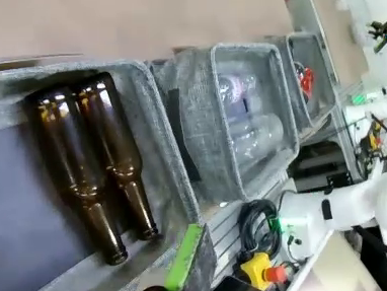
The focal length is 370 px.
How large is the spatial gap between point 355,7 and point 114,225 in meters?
3.506

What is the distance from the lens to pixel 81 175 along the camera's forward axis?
0.359 metres

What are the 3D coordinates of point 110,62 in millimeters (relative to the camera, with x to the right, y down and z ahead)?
(-86, -84, 365)

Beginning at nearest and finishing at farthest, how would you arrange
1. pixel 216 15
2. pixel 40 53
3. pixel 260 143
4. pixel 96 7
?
pixel 40 53 → pixel 96 7 → pixel 260 143 → pixel 216 15

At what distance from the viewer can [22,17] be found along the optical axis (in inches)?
14.70

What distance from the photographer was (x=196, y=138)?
482 millimetres

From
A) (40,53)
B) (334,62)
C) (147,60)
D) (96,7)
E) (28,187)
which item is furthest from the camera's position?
(334,62)

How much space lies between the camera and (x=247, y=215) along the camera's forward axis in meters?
0.882

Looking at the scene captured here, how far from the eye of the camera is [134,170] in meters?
0.409

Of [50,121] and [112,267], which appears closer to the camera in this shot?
[50,121]

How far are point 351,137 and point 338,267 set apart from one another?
3.267 ft

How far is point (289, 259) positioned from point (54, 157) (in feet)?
2.616

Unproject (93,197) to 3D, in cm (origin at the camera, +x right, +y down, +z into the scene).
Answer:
(-10.3, 5.4, 36.6)

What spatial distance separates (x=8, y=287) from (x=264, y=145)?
45.7 centimetres

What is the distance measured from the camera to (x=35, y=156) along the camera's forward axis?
0.363 m

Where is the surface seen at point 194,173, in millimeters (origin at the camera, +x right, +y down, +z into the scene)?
(2, 39, 505)

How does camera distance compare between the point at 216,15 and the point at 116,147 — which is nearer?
the point at 116,147

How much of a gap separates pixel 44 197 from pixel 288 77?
1.887ft

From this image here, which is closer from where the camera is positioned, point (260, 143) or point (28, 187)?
point (28, 187)

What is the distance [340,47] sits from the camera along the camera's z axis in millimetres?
1966

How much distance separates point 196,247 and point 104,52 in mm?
400

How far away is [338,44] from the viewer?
1950 mm

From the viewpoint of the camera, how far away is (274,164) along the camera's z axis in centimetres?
63.4
